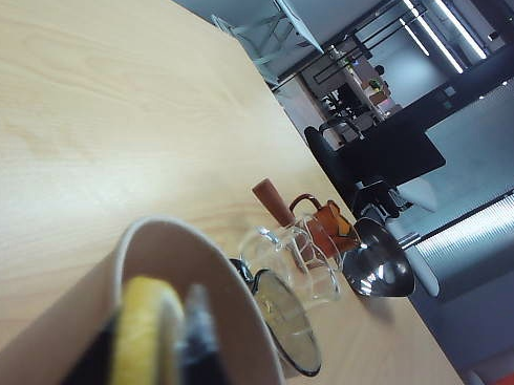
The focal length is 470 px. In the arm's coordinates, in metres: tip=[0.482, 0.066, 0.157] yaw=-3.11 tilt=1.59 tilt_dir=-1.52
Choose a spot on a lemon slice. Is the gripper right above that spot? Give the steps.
Lemon slice: pixel (148, 332)
Where the gripper would land: (156, 325)
Error right in the picture ≈ -0.003 m
Error up in the picture ≈ -0.006 m
Picture right, in the arm's axes = (cos(yaw), sin(yaw)) = (cos(-3.11), sin(-3.11)) = (-1.000, -0.032)
Picture up, in the arm's axes = (-sin(yaw), cos(yaw)) = (0.032, -1.000)
Move = error right · picture right + error up · picture up = -0.003 · (-1.000, -0.032) + (-0.006) · (0.032, -1.000) = (0.003, 0.006) m
Target = tip + move = (0.482, 0.066) + (0.003, 0.006) = (0.485, 0.072) m
Distance to move = √(0.003² + 0.006²) = 0.007 m
Lined up (within 0.02 m)? 0.007 < 0.02, so yes
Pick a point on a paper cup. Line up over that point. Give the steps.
Paper cup: pixel (159, 248)
Where the gripper would land: (156, 325)
Error right in the picture ≈ 0.015 m
Error up in the picture ≈ 0.052 m
Picture right, in the arm's axes = (cos(yaw), sin(yaw)) = (cos(-3.11), sin(-3.11)) = (-1.000, -0.032)
Picture up, in the arm's axes = (-sin(yaw), cos(yaw)) = (0.032, -1.000)
Move = error right · picture right + error up · picture up = 0.015 · (-1.000, -0.032) + 0.052 · (0.032, -1.000) = (-0.013, -0.052) m
Target = tip + move = (0.482, 0.066) + (-0.013, -0.052) = (0.469, 0.014) m
Distance to move = √((-0.013)² + (-0.052)²) = 0.054 m
Lined up to begin with (within 0.02 m)? 0.054 ≥ 0.02, so no
